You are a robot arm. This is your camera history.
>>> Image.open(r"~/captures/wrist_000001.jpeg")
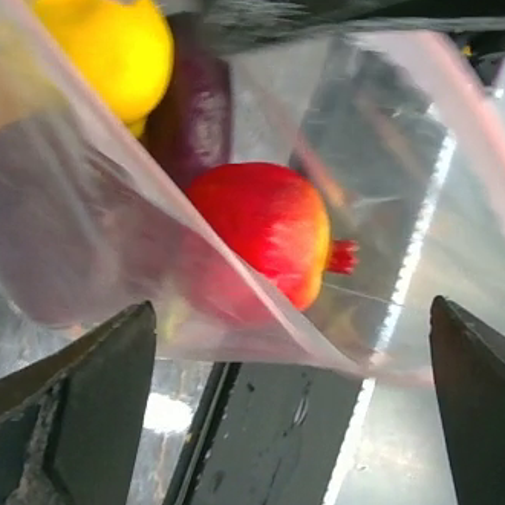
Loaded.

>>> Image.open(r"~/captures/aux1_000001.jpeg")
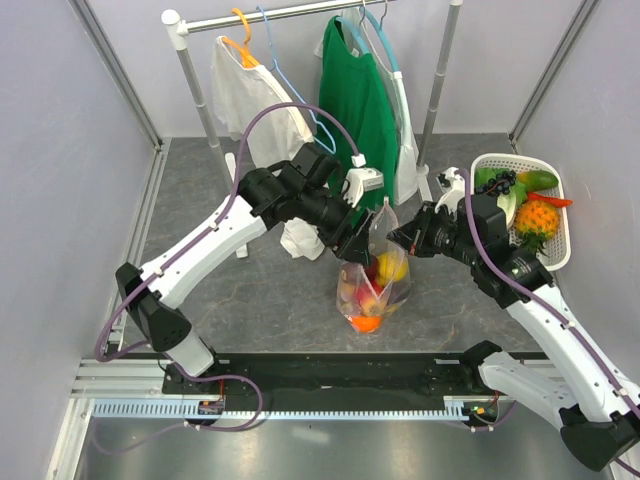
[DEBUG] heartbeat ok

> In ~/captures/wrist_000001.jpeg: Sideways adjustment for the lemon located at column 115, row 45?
7.5 cm left
